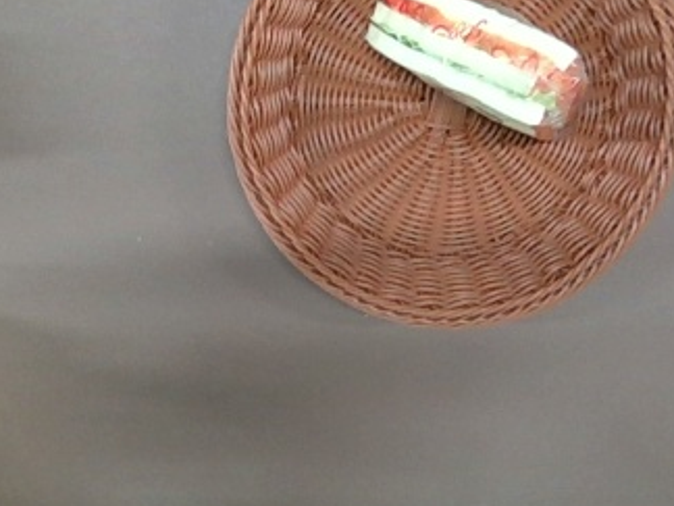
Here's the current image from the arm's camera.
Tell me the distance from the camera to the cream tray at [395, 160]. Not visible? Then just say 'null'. null
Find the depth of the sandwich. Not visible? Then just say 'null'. Close to 18.5 in.
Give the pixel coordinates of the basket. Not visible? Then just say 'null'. [363, 182]
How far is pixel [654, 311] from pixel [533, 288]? About 4.5 in, straight-line.
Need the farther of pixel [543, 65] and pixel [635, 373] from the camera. Pixel [635, 373] is further away.
